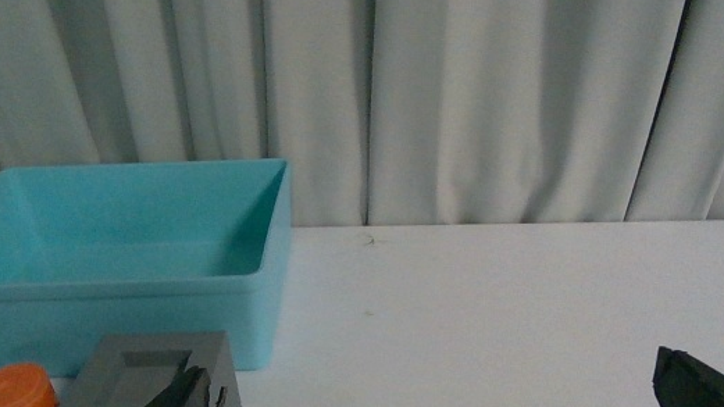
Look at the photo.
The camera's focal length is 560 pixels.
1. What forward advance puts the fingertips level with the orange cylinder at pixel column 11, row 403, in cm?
Estimated 17.8 cm.
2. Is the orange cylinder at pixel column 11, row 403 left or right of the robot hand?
The orange cylinder at pixel column 11, row 403? left.
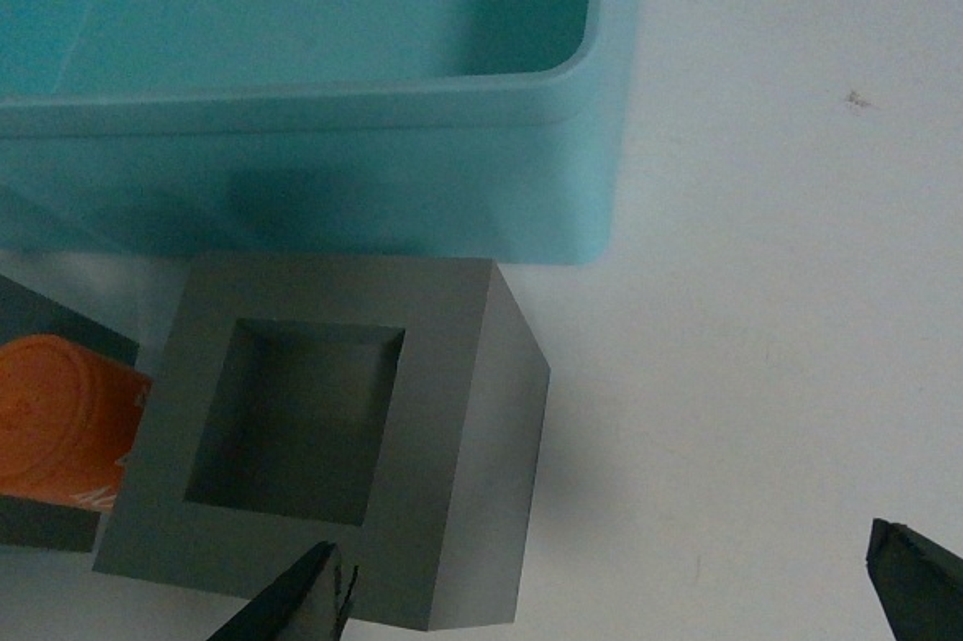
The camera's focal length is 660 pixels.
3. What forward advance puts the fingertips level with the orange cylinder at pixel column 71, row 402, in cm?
Estimated 8.7 cm.
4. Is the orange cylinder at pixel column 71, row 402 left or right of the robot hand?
The orange cylinder at pixel column 71, row 402? left.
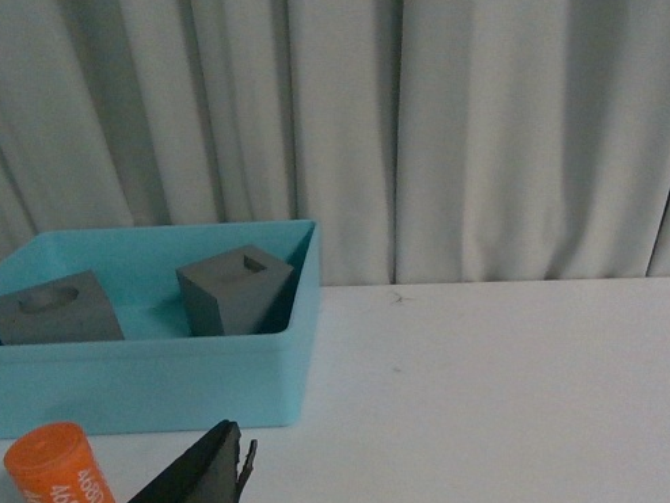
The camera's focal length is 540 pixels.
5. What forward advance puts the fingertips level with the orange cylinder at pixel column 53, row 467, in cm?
Estimated 17.3 cm.
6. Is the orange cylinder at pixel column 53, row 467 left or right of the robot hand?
The orange cylinder at pixel column 53, row 467? left.
